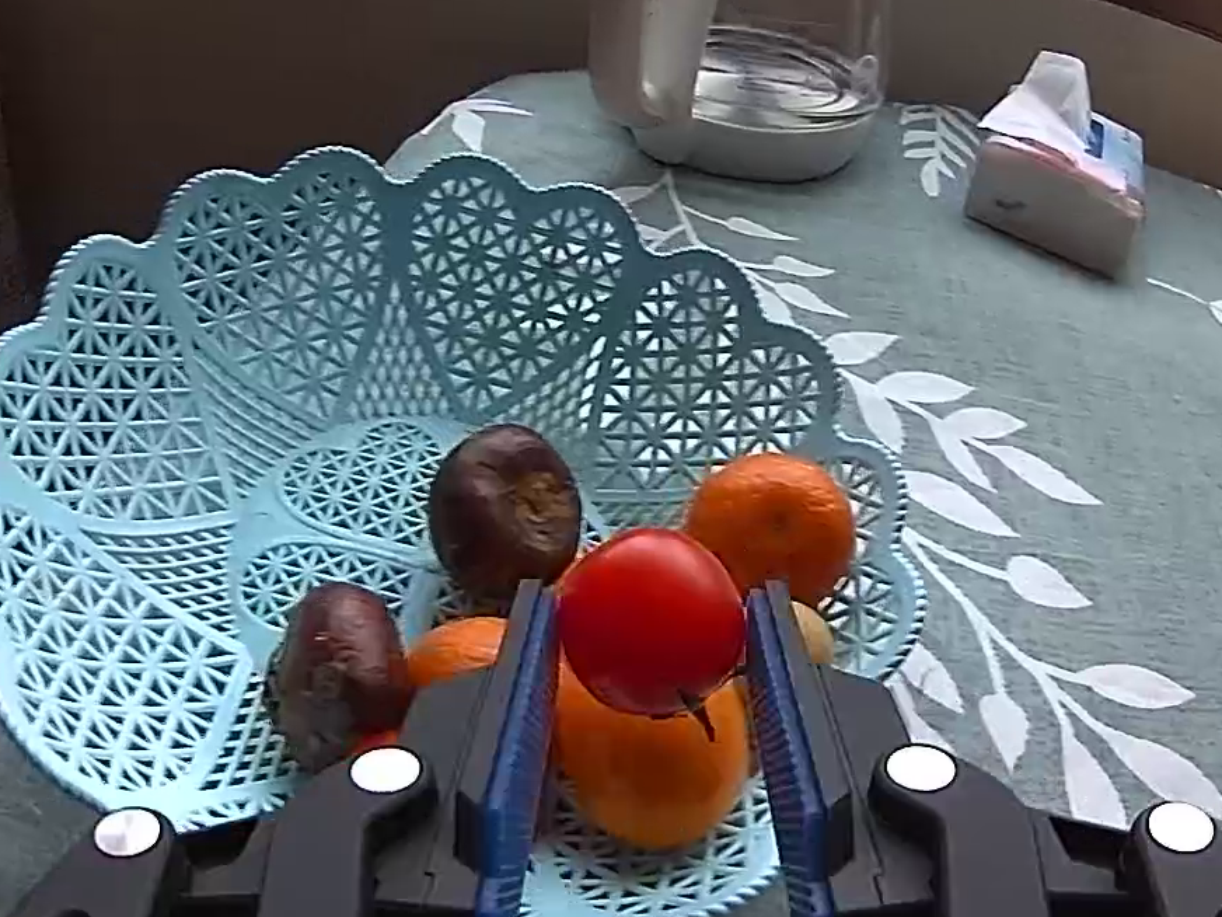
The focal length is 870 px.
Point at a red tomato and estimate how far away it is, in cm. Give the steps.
Position in the image: (650, 603)
Edge pixels: (600, 546), (701, 698)
Apparent span = √((701 - 600)² + (698 - 546)²) = 182 px
Physical span ≈ 2.6 cm
Distance = focal length × physical span / apparent span = 870 × 2.6 / 182 = 12.4 cm
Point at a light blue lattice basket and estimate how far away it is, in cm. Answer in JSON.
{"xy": [222, 419], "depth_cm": 21.4}
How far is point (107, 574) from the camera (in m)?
0.163
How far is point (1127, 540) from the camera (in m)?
0.259
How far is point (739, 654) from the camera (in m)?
0.118
